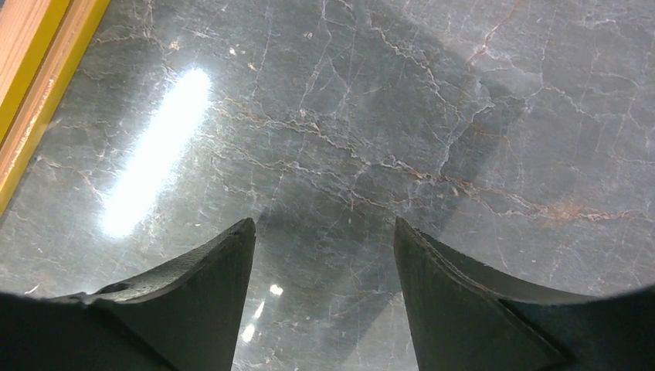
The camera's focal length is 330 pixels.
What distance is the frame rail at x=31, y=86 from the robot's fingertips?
0.14m.
